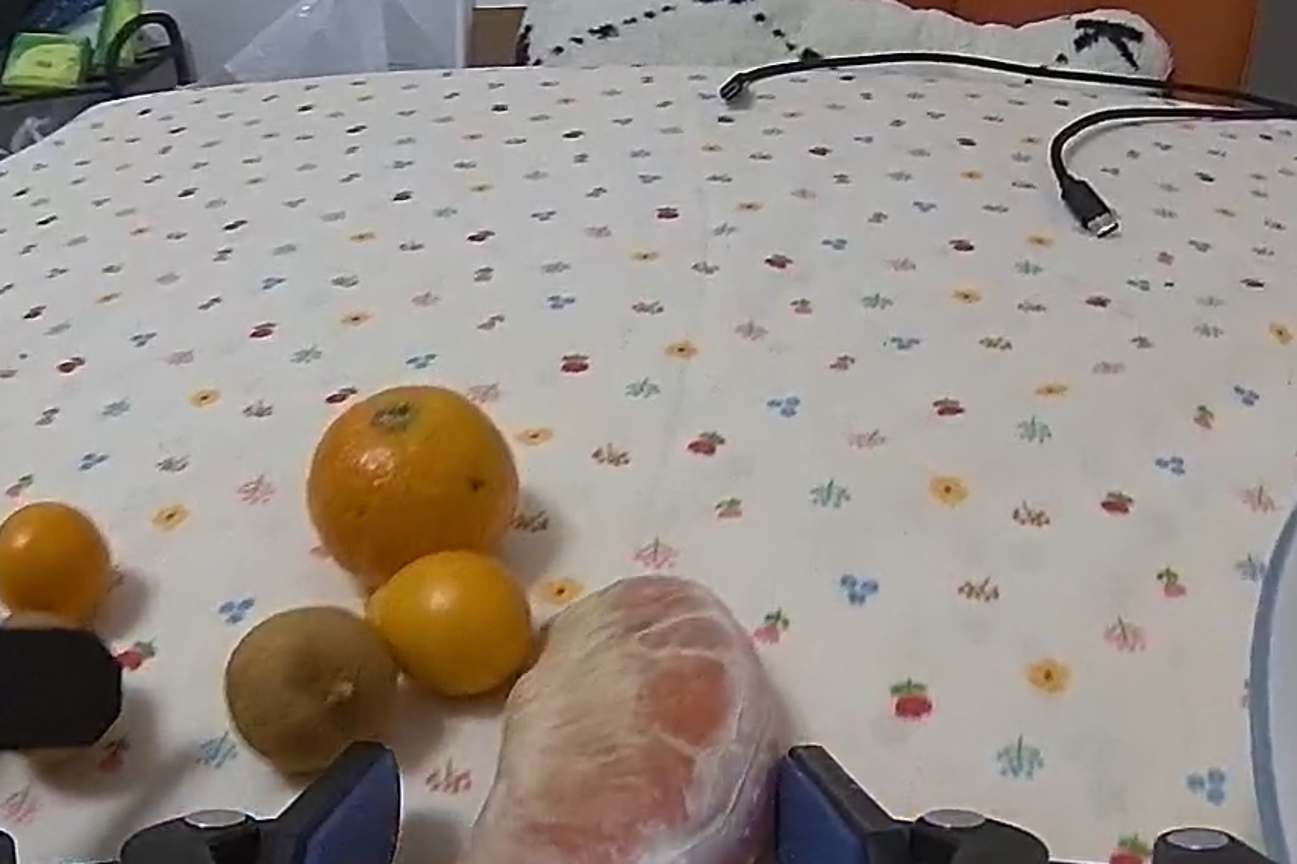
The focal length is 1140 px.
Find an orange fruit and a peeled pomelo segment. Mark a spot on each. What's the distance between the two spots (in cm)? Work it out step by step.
Orange fruit: at (412, 472), depth ~ 19.6 cm
Peeled pomelo segment: at (623, 820), depth ~ 12.5 cm
Gap in the image plane ~ 5.4 cm
Depth gap = 19.6 - 12.5 = 7.1 cm
Total distance = sqrt(gap in the image plane**2 + depth gap**2) = sqrt(5.4**2 + 7.1**2) = 8.9 cm
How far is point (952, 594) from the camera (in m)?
0.200
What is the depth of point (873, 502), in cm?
22.2
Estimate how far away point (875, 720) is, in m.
0.180
